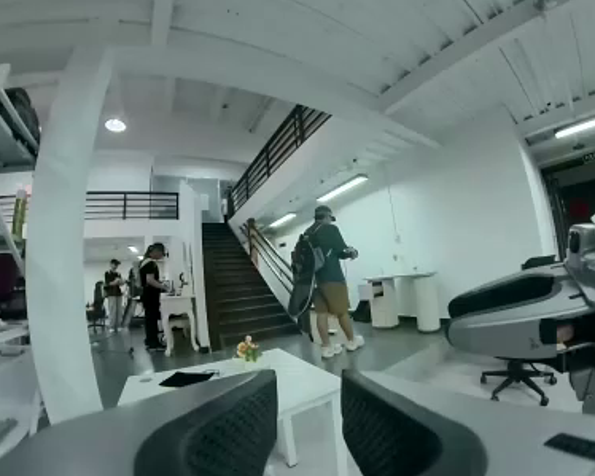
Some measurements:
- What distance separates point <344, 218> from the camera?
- 4.43 m.
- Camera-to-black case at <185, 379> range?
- 0.89 m.
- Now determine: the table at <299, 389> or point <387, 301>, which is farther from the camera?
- Point <387, 301>.
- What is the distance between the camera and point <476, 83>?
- 1.89 m.
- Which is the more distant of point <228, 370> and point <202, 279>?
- Point <202, 279>.
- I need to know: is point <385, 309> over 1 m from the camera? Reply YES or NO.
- YES.
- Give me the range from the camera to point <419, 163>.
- 3.14 m.
